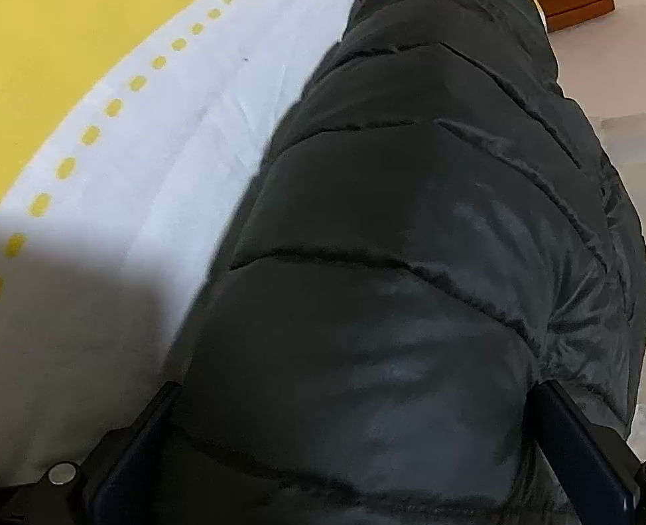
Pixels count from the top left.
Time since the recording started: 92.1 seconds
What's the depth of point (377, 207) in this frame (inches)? The estimated depth of point (377, 207) from the camera is 3.7 inches.
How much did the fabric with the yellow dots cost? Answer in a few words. Can't tell from the photo
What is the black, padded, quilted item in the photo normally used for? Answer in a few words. Keeping warm
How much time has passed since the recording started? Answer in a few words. 92.1 seconds
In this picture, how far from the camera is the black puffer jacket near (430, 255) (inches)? The distance from the camera to the black puffer jacket near (430, 255) is 3.5 inches.
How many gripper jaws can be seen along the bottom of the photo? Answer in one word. Two
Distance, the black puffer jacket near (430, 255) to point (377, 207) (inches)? From the black puffer jacket near (430, 255) to point (377, 207) it is 0.7 inches.
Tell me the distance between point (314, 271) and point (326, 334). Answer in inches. The straight-line distance between point (314, 271) and point (326, 334) is 0.6 inches.
